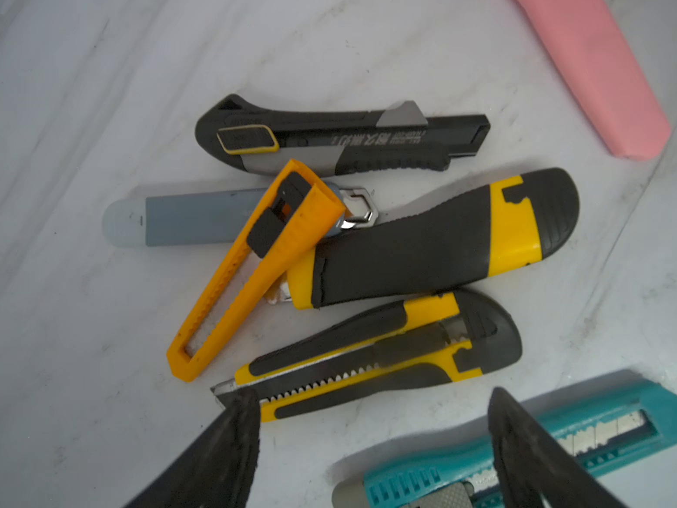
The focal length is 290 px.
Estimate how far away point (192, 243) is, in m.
0.169
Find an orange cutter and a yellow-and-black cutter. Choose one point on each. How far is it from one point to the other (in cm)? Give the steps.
Orange cutter: at (299, 209), depth: about 13.8 cm
Yellow-and-black cutter: at (433, 340), depth: about 13.6 cm
Difference in the image plane: about 8.4 cm
Depth difference = 13.8 - 13.6 = 0.2 cm
Total distance = sqrt(difference in the image plane^2 + depth difference^2) = sqrt(8.4^2 + 0.2^2) = 8.4 cm
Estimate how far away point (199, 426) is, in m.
0.169
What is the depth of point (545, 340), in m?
0.141
